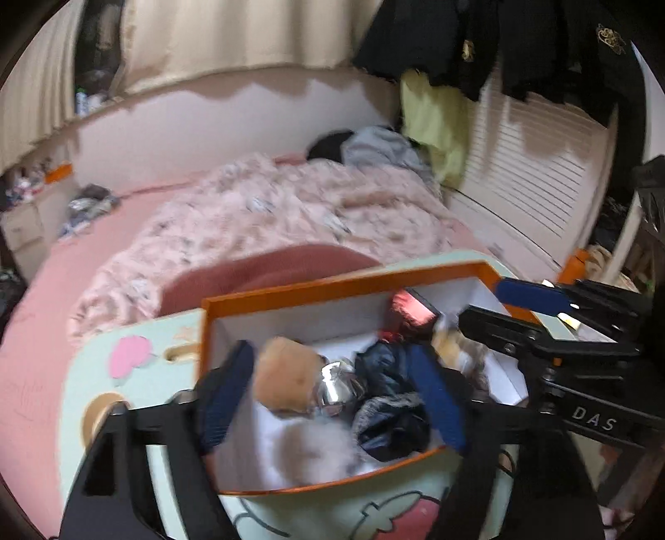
Q: What's the depth to the surface at (307,129)? [millimetres] Roughly is fine.
A: 1170
Q: Which is nearer in depth, the surface at (261,416) or the surface at (231,256)?
A: surface at (261,416)
Q: I'm checking: the surface at (167,150) further than 1700 mm from the camera? Yes or no?
A: no
Q: Are the camera and the surface at (519,148) more than 200 mm apart? Yes or no?
A: yes
Q: Camera-to-surface at (459,114) range? [millimetres] Roughly is fine.
A: 750
Q: Guess how far the surface at (217,116) is from the lens. [millimetres] Roughly is fine.
A: 983
Q: I'd like to know the distance between the surface at (261,416) and the surface at (231,256). [millimetres] Roughly is fine.
A: 421
